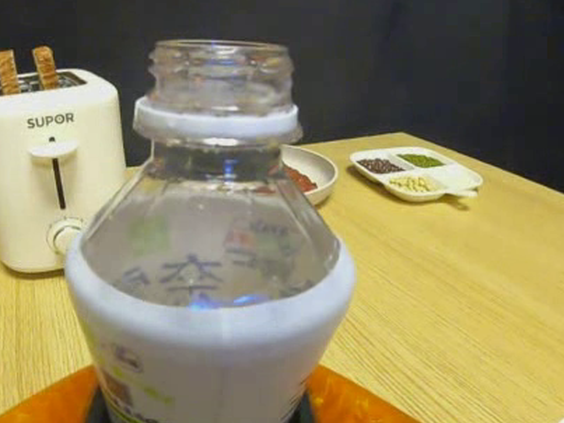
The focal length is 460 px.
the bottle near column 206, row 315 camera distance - 7.7 cm
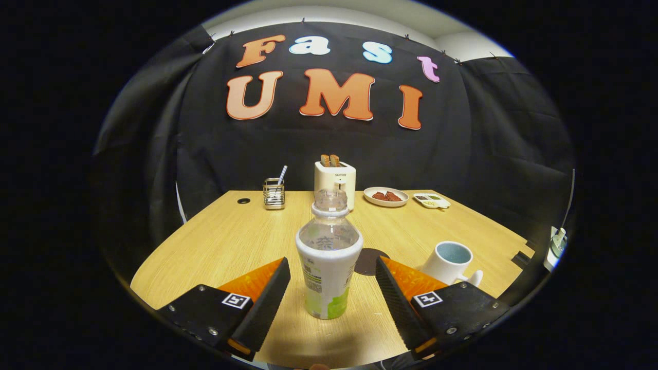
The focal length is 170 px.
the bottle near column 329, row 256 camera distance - 11.6 cm
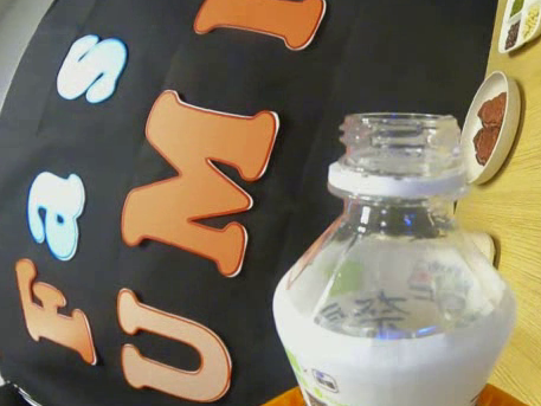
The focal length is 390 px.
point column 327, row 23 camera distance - 77.0 cm
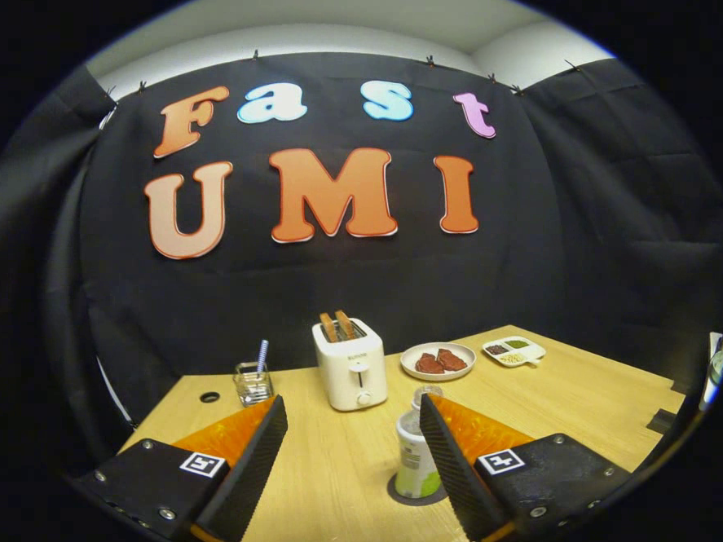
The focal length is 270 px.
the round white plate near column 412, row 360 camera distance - 66.2 cm
